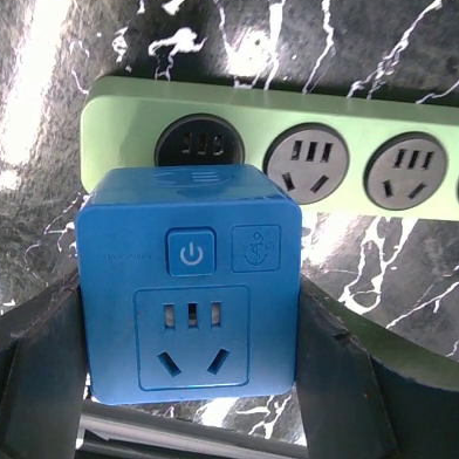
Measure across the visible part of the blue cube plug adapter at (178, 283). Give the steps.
Real size ≈ 5.8 cm
Opposite edges: (81, 287), (299, 280)
Apparent size = √((299 - 81)² + (287 - 280)²) = 218 px
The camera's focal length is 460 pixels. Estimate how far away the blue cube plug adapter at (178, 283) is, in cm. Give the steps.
Depth = focal length · real size / apparent size = 460 · 5.8 / 218 = 12.2 cm
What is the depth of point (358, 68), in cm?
20.2
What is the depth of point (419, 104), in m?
0.202
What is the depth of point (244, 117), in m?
0.180
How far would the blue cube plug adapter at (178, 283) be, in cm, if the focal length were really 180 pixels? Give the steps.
Depth = focal length · real size / apparent size = 180 · 5.8 / 218 = 4.8 cm
